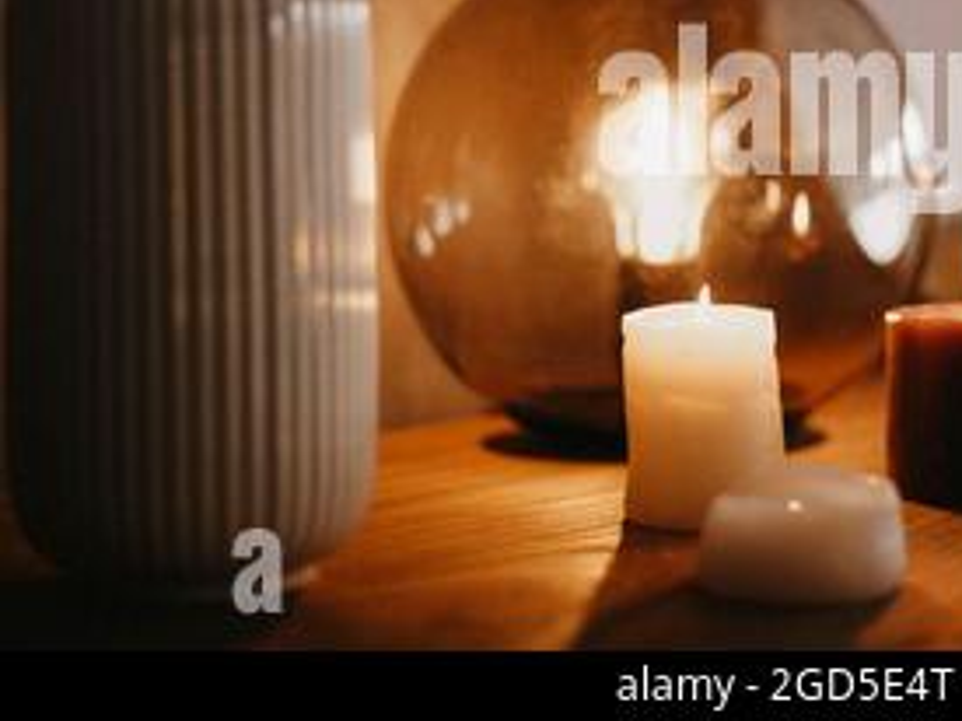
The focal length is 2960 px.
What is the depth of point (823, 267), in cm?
119.2
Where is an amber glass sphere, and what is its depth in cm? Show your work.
Pixel: (638, 229)
Edges: (386, 187), (904, 159)
Apparent size = sqrt((904 - 386)^2 + (187 - 159)^2) = 519 px
Physical size: about 20.6 cm
Depth = focal length * physical size / apparent size = 2960 * 20.6 / 519 = 117.5 cm
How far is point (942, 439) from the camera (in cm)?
111.8
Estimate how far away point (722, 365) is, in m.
1.069
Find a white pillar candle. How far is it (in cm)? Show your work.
Pixel: (697, 407)
Edges: (673, 530), (708, 292)
Apparent size = sqrt((708 - 673)^2 + (530 - 292)^2) = 241 px
Physical size: about 8.7 cm
Depth = focal length * physical size / apparent size = 2960 * 8.7 / 241 = 106.9 cm
